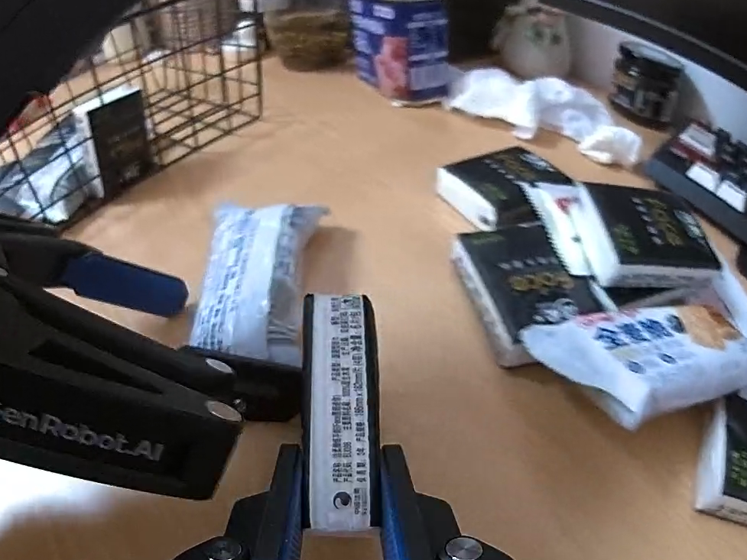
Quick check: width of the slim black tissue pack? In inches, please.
0.7
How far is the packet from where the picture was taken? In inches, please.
7.2
